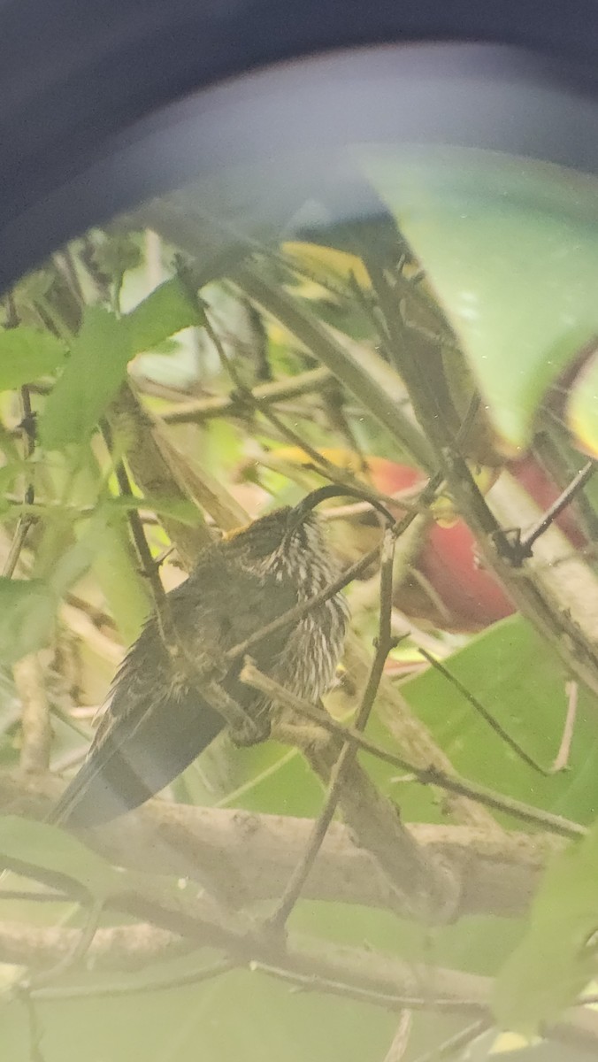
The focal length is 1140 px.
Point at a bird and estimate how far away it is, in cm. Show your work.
Position in the image: (205, 637)
Edge pixels: (65, 825), (336, 490)
Span in the image = sqrt((336 - 65)^2 + (825 - 490)^2) = 431 px
Physical span ≈ 11.7 cm
Depth = focal length * physical span / span in the image = 1140 * 11.7 / 431 = 30.9 cm
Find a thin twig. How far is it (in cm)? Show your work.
Position in the image: (348, 747)
Edge pixels: (280, 928), (392, 533)
Span in the image = sqrt((392 - 280)^2 + (928 - 533)^2) = 411 px
Physical span ≈ 11.3 cm
Depth = focal length * physical span / span in the image = 1140 * 11.3 / 411 = 31.3 cm
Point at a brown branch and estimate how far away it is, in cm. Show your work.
Position in the image: (410, 768)
Edge pixels: (241, 679), (582, 834)
Span in the image = sqrt((582 - 241)^2 + (834 - 679)^2) = 375 px
Physical span ≈ 10.3 cm
Depth = focal length * physical span / span in the image = 1140 * 10.3 / 375 = 31.3 cm
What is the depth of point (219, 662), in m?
0.307
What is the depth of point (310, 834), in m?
0.315
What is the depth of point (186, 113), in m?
0.315
